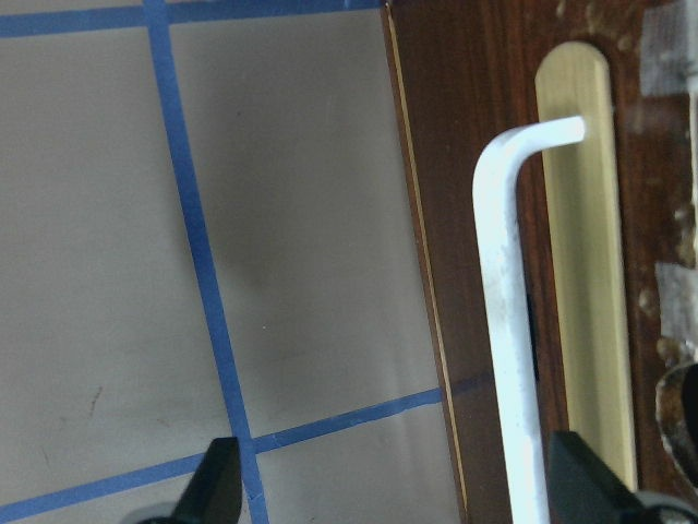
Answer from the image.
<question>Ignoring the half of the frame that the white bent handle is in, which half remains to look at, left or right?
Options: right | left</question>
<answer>left</answer>
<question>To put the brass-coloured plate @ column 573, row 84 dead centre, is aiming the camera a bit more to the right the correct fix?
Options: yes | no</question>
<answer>yes</answer>
